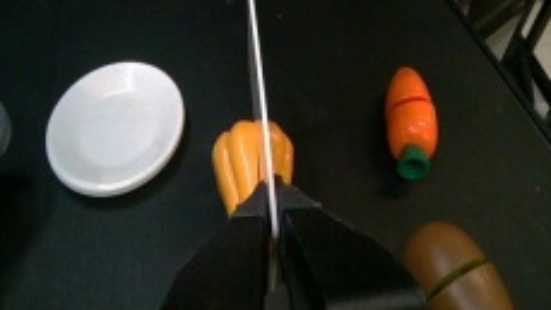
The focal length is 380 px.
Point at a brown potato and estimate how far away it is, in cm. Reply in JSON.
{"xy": [460, 284], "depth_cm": 21.0}
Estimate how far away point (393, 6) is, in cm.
41.7
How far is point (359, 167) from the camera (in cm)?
30.5
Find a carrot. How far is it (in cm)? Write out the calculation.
Position in the image: (412, 116)
Opposite edges: (385, 125), (435, 119)
Span in pixels = sqrt((435 - 385)^2 + (125 - 119)^2) = 50 px
Physical span ≈ 3.7 cm
Distance from the camera = focal length * physical span / span in pixels = 380 * 3.7 / 50 = 28.1 cm
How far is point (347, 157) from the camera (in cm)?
31.0
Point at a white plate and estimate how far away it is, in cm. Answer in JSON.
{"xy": [119, 123], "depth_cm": 31.1}
